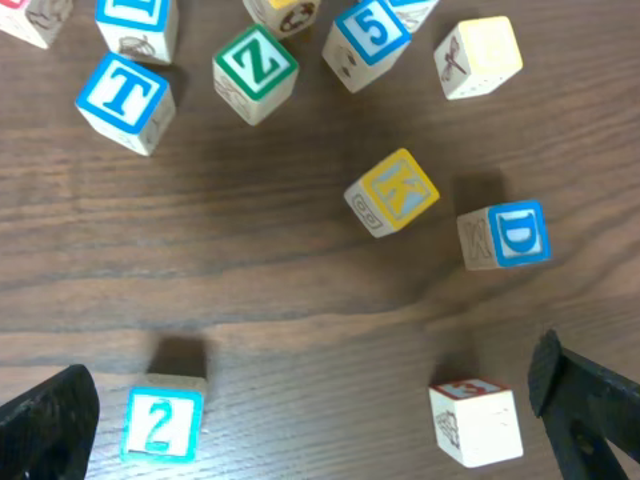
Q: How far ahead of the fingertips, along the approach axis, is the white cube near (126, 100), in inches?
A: Around 4.8 inches
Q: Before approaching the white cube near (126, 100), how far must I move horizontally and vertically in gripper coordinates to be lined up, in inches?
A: Left by 3.1 inches and up by 1.9 inches
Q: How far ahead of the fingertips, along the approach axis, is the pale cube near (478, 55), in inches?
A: Around 6.6 inches
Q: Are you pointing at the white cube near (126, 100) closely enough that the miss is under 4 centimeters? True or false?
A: False
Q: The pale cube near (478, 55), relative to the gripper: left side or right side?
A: Right
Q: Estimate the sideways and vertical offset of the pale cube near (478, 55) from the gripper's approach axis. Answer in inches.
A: Right by 3.5 inches and up by 2.6 inches
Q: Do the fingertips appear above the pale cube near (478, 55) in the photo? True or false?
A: False
